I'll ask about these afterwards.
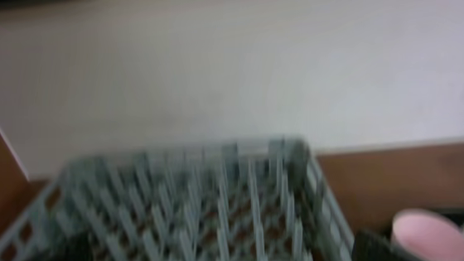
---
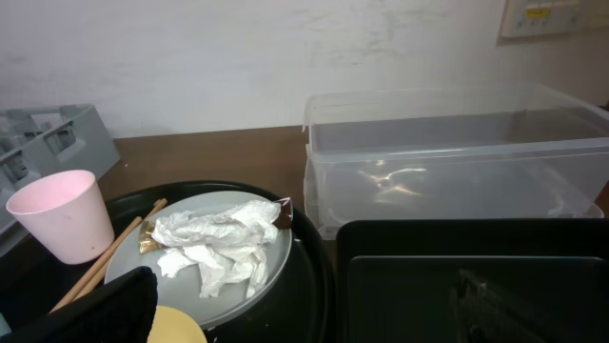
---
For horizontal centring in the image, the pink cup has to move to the right.
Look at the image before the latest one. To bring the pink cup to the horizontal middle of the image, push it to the left.
